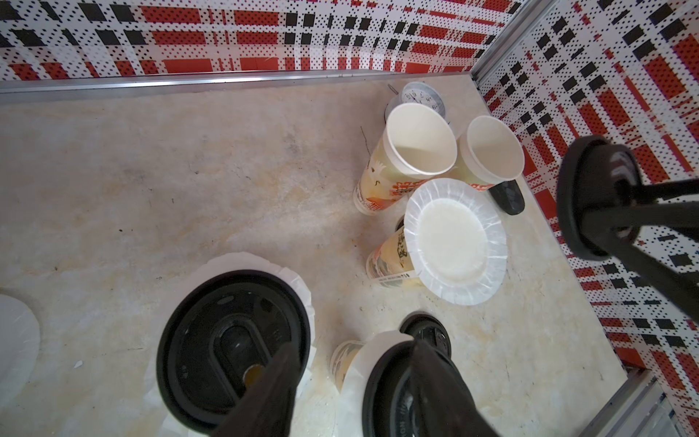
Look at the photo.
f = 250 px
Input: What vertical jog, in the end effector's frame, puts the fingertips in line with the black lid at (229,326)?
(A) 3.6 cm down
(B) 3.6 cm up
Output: (A)
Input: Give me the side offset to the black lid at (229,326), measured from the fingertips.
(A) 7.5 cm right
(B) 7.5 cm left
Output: (B)
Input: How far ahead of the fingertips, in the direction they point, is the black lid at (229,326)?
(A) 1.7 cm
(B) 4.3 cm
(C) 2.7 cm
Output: (B)
